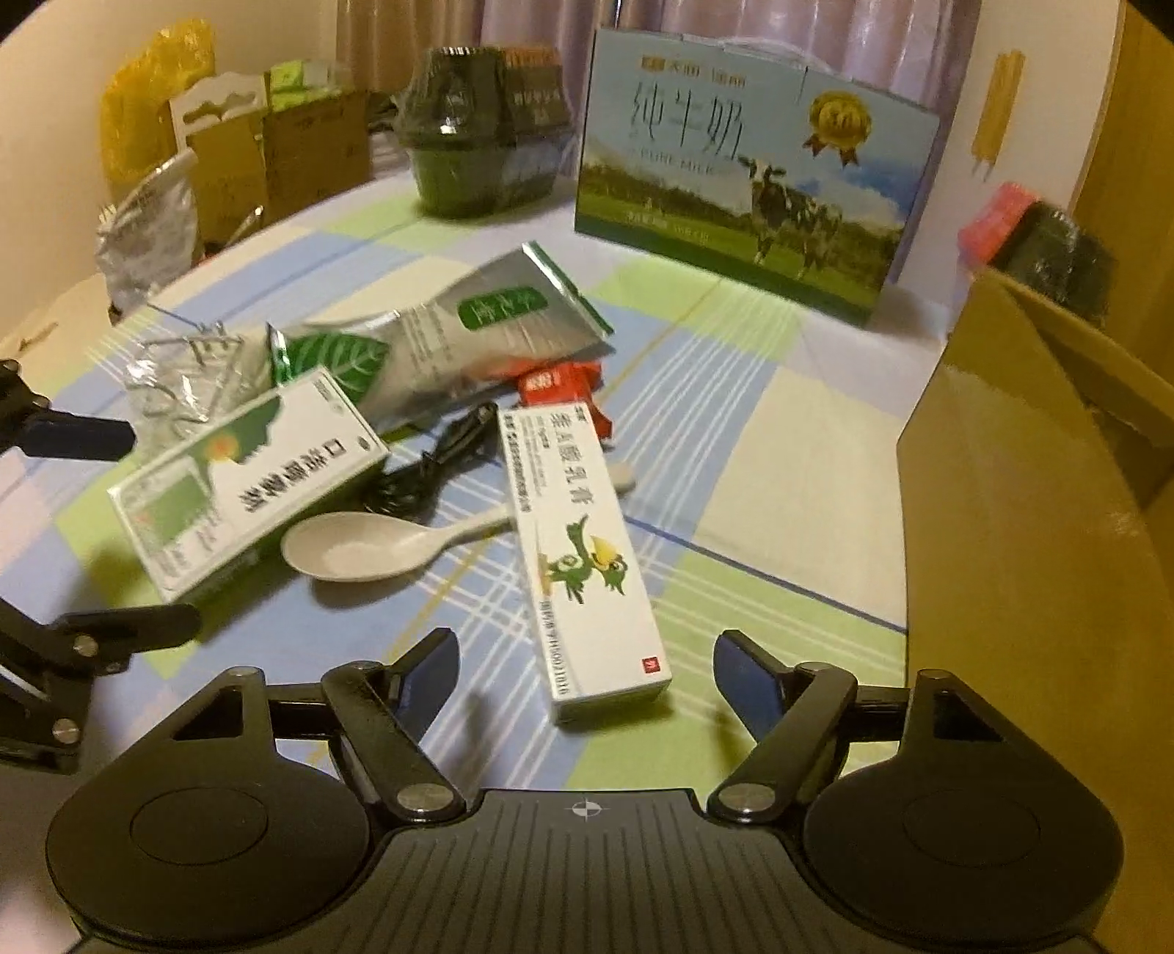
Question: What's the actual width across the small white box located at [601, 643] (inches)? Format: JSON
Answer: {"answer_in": 1.5}

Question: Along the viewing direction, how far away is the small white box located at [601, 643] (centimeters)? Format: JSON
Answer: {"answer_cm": 16.9}

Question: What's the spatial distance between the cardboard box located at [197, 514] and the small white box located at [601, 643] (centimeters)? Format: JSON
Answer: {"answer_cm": 15.7}

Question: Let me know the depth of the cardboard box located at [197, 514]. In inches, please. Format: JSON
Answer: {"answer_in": 6.8}

